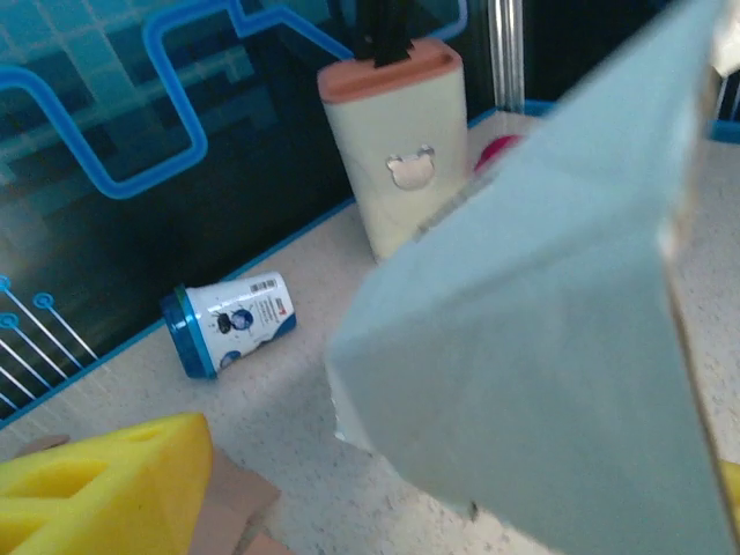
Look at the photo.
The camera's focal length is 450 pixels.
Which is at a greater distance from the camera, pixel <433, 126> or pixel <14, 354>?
Pixel <14, 354>
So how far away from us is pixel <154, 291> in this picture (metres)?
0.555 meters
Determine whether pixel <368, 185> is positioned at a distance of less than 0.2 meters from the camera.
No
